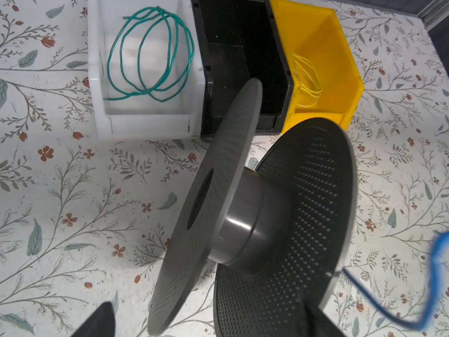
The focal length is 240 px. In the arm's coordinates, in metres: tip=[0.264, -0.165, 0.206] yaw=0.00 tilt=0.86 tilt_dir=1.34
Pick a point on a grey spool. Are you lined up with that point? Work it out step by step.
Grey spool: pixel (268, 220)
Spot straight below the gripper: (182, 304)
Gap right in the image ≈ 0.058 m
Gap up in the image ≈ 0.046 m
Image right, in the arm's axes = (cos(yaw), sin(yaw)) = (cos(0.00), sin(0.00)) = (1.000, 0.000)
Image up, in the arm's axes = (-sin(yaw), cos(yaw)) = (0.000, 1.000)
Move = gap right · image right + gap up · image up = 0.058 · (1.000, 0.000) + 0.046 · (0.000, 1.000) = (0.058, 0.046) m
New position = tip + move = (0.264, -0.165) + (0.058, 0.046) = (0.322, -0.119) m
Distance to move = √(0.058² + 0.046²) = 0.074 m
Lined up (within 0.02 m)? 0.074 ≥ 0.02, so no
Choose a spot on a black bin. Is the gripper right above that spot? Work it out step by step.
Black bin: pixel (242, 53)
Spot straight below the gripper: (182, 304)
Gap right in the image ≈ 0.118 m
Gap up in the image ≈ 0.340 m
Image right, in the arm's axes = (cos(yaw), sin(yaw)) = (cos(0.00), sin(0.00)) = (1.000, 0.000)
Image up, in the arm's axes = (-sin(yaw), cos(yaw)) = (0.000, 1.000)
Move = gap right · image right + gap up · image up = 0.118 · (1.000, 0.000) + 0.340 · (0.000, 1.000) = (0.118, 0.340) m
New position = tip + move = (0.264, -0.165) + (0.118, 0.340) = (0.382, 0.175) m
Distance to move = √(0.118² + 0.340²) = 0.360 m
Lined up (within 0.02 m)? 0.360 ≥ 0.02, so no
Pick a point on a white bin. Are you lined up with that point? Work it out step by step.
White bin: pixel (137, 118)
Spot straight below the gripper: (182, 304)
Gap right in the image ≈ -0.038 m
Gap up in the image ≈ 0.171 m
Image right, in the arm's axes = (cos(yaw), sin(yaw)) = (cos(0.00), sin(0.00)) = (1.000, 0.000)
Image up, in the arm's axes = (-sin(yaw), cos(yaw)) = (0.000, 1.000)
Move = gap right · image right + gap up · image up = -0.038 · (1.000, 0.000) + 0.171 · (0.000, 1.000) = (-0.038, 0.171) m
New position = tip + move = (0.264, -0.165) + (-0.038, 0.171) = (0.226, 0.006) m
Distance to move = √((-0.038)² + 0.171²) = 0.175 m
Lined up (within 0.02 m)? 0.175 ≥ 0.02, so no
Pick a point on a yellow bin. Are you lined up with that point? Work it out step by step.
Yellow bin: pixel (328, 83)
Spot straight below the gripper: (182, 304)
Gap right in the image ≈ 0.256 m
Gap up in the image ≈ 0.288 m
Image right, in the arm's axes = (cos(yaw), sin(yaw)) = (cos(0.00), sin(0.00)) = (1.000, 0.000)
Image up, in the arm's axes = (-sin(yaw), cos(yaw)) = (0.000, 1.000)
Move = gap right · image right + gap up · image up = 0.256 · (1.000, 0.000) + 0.288 · (0.000, 1.000) = (0.256, 0.288) m
New position = tip + move = (0.264, -0.165) + (0.256, 0.288) = (0.520, 0.123) m
Distance to move = √(0.256² + 0.288²) = 0.385 m
Lined up (within 0.02 m)? 0.385 ≥ 0.02, so no
